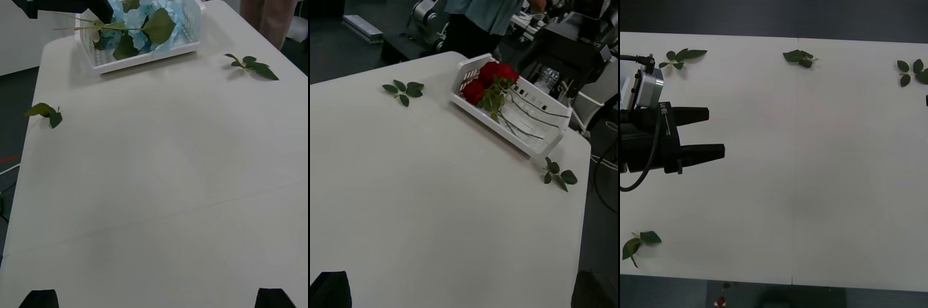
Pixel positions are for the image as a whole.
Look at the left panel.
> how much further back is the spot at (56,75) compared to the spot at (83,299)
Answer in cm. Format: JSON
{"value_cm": 46.7}
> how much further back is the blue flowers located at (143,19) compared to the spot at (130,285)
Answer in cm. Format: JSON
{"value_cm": 40.9}
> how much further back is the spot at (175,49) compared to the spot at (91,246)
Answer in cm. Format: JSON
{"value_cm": 33.6}
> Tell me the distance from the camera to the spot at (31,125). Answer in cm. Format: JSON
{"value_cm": 67.3}
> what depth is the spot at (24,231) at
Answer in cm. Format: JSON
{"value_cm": 45.6}
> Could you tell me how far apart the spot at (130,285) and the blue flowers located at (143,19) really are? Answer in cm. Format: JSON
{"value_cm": 72.4}
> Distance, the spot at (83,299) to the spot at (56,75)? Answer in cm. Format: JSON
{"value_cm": 69.7}
